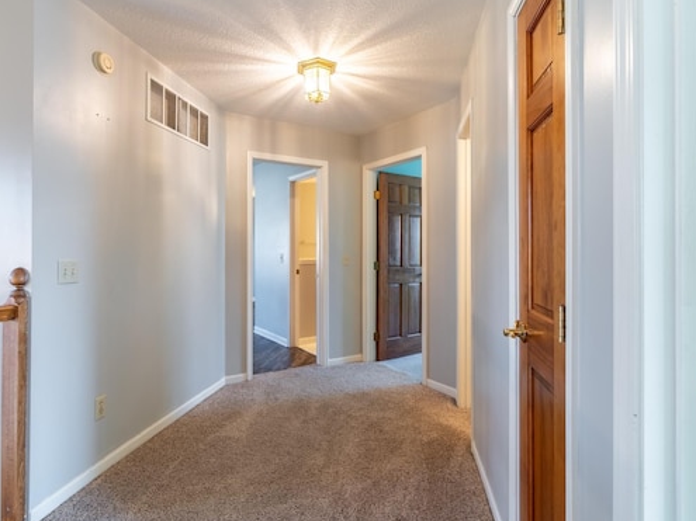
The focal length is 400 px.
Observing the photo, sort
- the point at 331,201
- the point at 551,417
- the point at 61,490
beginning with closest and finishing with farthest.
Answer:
the point at 551,417 → the point at 61,490 → the point at 331,201

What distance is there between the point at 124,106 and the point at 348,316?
278cm

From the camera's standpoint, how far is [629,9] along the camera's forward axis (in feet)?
2.23

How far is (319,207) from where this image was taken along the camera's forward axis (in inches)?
157

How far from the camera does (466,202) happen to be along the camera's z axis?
2.99 metres

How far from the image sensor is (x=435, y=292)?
3499mm

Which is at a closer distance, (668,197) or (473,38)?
(668,197)

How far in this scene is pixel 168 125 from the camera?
254 centimetres

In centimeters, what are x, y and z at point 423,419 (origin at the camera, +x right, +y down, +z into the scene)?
(50, 107, 280)

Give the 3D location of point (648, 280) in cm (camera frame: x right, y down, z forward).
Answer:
(46, 3, 67)

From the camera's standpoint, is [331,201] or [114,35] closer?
[114,35]

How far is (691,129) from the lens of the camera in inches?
25.3

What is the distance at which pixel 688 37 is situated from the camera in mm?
640

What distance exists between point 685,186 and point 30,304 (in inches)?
81.8

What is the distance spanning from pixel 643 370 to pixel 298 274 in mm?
4268

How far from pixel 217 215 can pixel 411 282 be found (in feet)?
7.49

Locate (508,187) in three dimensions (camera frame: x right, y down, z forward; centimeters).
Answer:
(57, -27, 152)

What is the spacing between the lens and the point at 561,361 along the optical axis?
105cm

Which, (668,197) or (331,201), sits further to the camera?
(331,201)

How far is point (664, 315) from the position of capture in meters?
0.66

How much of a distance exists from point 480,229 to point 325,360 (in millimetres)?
2364

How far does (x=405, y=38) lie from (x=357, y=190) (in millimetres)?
2000

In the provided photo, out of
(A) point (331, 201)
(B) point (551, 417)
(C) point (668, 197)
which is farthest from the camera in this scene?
(A) point (331, 201)
